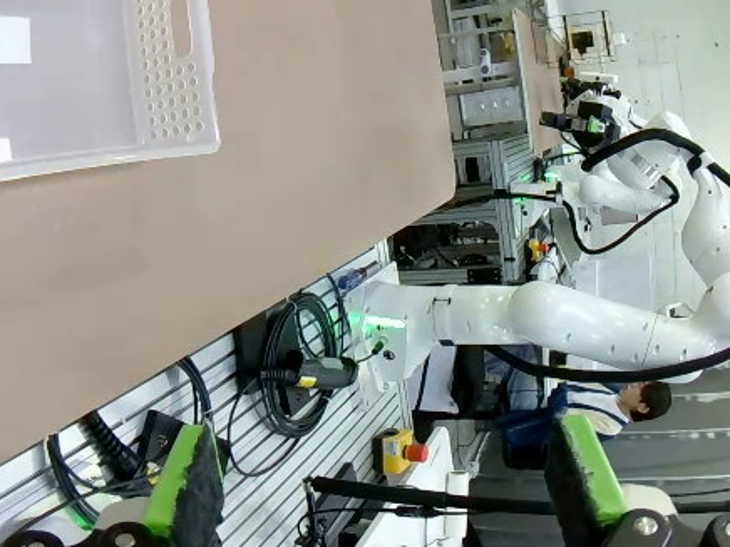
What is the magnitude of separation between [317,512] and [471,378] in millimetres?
1630

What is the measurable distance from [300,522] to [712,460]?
3714mm

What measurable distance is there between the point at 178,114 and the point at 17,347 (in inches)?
8.94

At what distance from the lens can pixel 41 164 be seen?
343 mm

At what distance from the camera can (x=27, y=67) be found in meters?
0.388

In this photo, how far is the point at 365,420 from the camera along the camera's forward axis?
4.017 feet

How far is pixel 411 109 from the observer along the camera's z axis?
4.076 ft

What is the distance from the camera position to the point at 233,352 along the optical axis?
851 millimetres

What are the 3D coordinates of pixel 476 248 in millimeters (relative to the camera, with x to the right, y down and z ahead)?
(555, -123, 2991)

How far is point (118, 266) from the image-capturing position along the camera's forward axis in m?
0.496

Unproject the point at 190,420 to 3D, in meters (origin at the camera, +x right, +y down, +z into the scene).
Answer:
(-0.233, 0.199, 0.776)

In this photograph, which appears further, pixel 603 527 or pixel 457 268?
pixel 457 268

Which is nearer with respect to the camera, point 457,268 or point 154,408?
point 154,408

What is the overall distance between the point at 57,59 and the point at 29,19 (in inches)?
1.62

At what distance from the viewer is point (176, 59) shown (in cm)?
47.0

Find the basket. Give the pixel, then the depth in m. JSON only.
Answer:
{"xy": [176, 22], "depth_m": 0.497}

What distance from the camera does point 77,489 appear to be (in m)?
0.567

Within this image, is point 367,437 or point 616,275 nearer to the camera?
point 367,437
